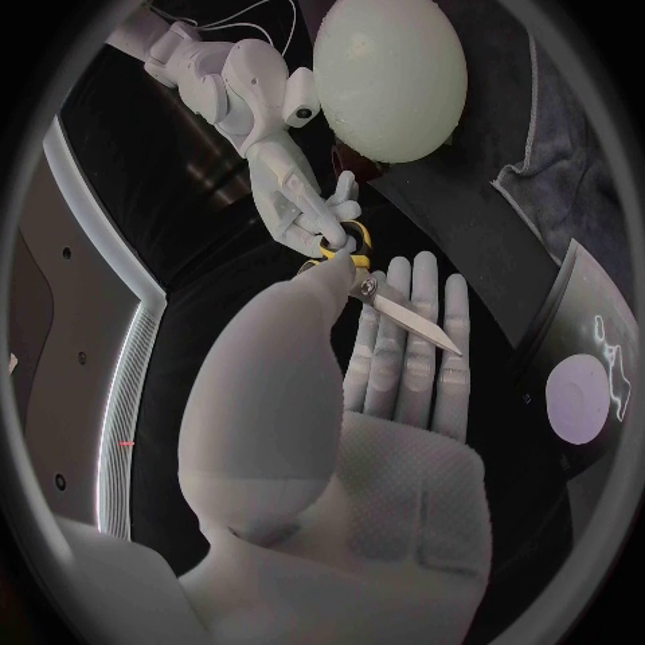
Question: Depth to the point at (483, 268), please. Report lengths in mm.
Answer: 195 millimetres.

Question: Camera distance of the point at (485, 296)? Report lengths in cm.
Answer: 20.3 centimetres.

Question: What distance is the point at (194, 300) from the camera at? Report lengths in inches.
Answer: 39.4 inches.

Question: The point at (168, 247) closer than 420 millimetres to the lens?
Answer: Nope.

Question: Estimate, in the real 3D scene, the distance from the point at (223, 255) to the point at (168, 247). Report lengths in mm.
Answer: 425 millimetres.

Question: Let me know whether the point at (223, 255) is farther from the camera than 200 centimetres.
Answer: Nope.

